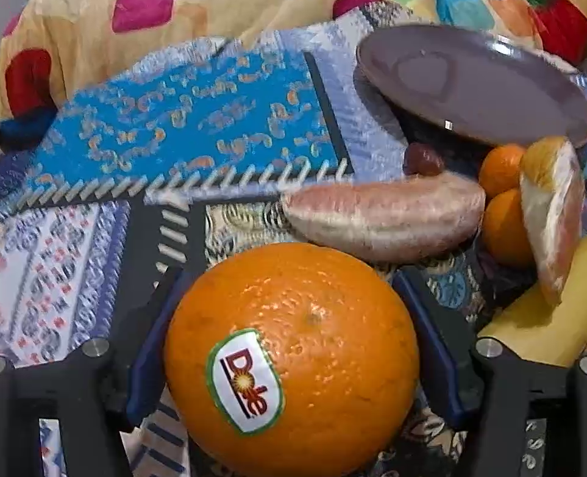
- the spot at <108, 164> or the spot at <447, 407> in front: spot at <447, 407>
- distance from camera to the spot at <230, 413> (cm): 7.1
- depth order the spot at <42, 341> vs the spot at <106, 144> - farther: spot at <106, 144>
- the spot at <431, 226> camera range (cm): 14.9
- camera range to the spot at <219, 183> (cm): 19.0
